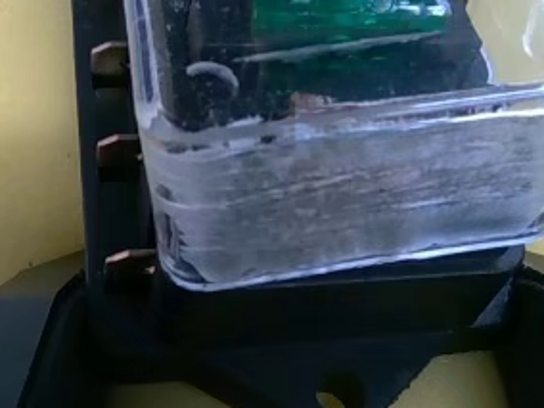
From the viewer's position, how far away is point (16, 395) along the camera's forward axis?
2.48 inches

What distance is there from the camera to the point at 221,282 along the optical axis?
7.7 centimetres

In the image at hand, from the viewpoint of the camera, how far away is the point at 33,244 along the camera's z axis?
0.102 meters

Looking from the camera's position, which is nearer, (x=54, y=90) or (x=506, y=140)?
(x=506, y=140)

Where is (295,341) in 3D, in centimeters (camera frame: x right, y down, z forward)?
(0.3, 1.5, 8.3)

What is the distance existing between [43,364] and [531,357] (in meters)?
0.052

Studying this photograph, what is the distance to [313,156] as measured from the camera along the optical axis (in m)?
0.075

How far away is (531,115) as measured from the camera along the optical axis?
78mm

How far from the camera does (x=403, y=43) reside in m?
0.073

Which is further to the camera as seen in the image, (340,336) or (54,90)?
(54,90)

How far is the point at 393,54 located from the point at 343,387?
3.7 centimetres

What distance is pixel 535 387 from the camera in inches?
3.27

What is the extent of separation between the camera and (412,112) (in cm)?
7.4

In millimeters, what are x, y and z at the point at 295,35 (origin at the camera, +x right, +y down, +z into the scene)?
(2, -16, 73)

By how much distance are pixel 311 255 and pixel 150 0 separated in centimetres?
3.3

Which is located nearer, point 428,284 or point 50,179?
point 428,284

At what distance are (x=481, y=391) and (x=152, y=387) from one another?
0.137 ft
